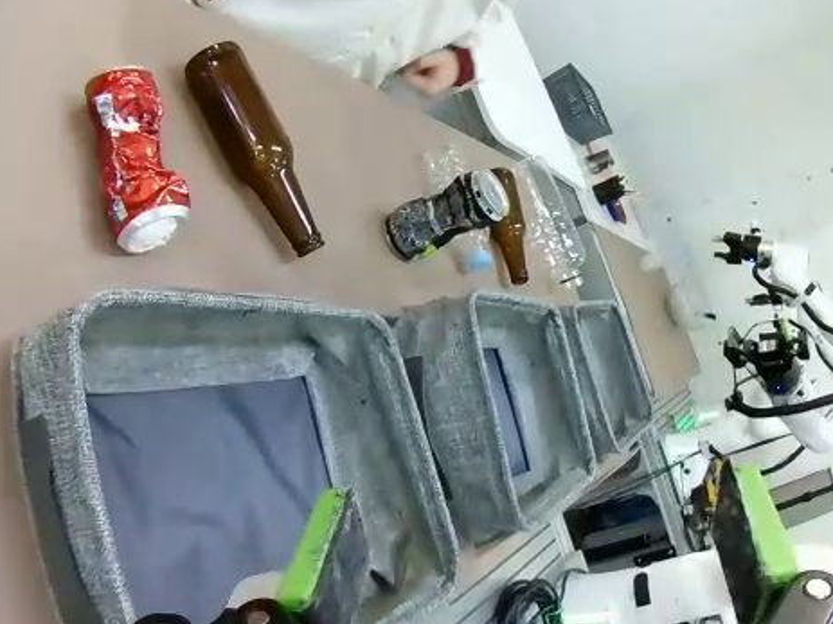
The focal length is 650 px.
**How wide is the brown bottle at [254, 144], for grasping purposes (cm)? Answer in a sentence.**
The true width of the brown bottle at [254, 144] is 5.2 centimeters.

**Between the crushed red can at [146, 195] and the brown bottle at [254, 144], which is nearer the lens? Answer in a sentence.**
Of the brown bottle at [254, 144] and the crushed red can at [146, 195], nearest the camera position is the crushed red can.

